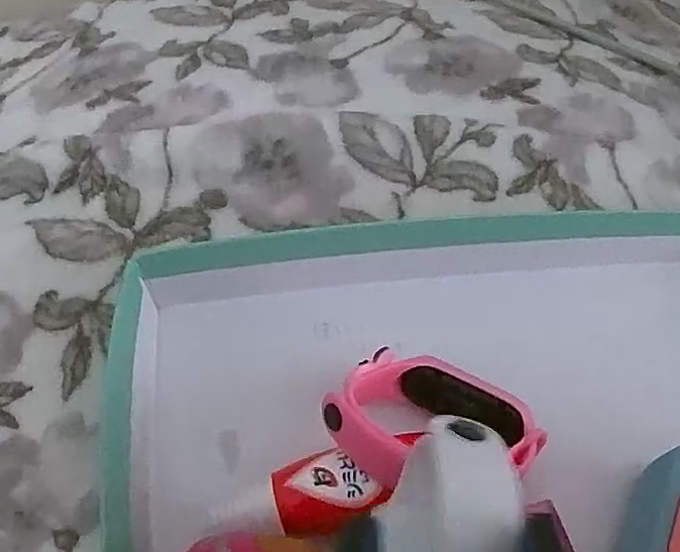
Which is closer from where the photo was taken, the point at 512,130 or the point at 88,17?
the point at 512,130

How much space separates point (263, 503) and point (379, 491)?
3.4cm

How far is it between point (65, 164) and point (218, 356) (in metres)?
0.138

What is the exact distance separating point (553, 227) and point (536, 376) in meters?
0.059

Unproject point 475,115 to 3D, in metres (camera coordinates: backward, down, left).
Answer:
(-0.303, -0.083, -0.066)

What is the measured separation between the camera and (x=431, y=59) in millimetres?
335

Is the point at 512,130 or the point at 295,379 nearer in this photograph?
the point at 295,379

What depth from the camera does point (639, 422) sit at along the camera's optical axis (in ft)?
0.657

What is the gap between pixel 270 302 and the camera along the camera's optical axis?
0.234m

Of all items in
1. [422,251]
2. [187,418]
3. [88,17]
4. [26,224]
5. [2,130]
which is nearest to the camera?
[187,418]

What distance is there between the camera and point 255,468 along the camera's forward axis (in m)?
0.195

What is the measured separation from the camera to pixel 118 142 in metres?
0.281

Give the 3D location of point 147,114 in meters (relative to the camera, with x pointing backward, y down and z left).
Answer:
(-0.310, -0.087, 0.103)

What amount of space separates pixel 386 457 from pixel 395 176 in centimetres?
14.8

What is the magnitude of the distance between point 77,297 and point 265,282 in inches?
3.27

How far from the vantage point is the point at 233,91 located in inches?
12.50

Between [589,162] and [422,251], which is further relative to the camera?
[589,162]

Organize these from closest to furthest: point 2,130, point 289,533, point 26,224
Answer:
1. point 289,533
2. point 26,224
3. point 2,130

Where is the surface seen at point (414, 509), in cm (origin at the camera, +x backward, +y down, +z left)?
(-11.3, 4.5, -1.4)

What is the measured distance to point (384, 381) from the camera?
195 mm

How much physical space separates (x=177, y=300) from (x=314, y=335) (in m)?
0.055

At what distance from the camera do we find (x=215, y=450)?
7.87 inches

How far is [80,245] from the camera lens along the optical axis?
0.839 feet
